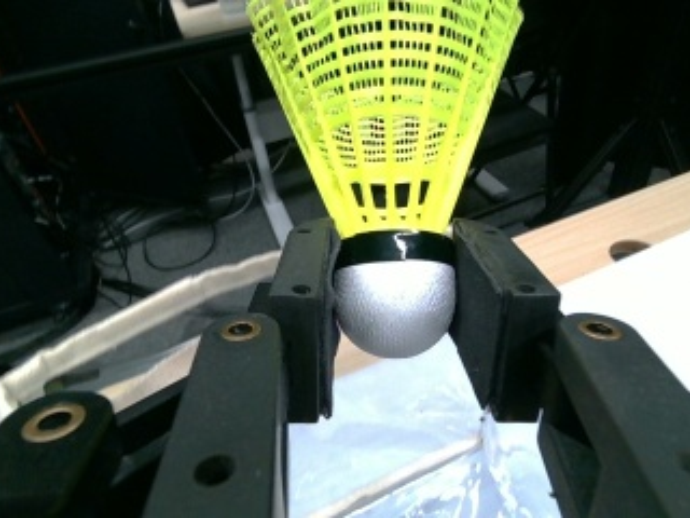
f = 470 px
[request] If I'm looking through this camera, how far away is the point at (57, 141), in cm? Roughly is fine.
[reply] 163 cm.
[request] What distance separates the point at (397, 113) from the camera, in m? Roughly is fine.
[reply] 0.08 m.
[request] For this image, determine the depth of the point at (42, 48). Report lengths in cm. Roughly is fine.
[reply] 139 cm.
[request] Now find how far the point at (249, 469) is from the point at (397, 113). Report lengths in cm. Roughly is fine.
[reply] 6 cm.
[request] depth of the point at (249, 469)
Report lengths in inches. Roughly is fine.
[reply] 2 in.
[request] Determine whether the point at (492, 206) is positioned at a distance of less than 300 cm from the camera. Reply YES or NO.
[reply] YES.
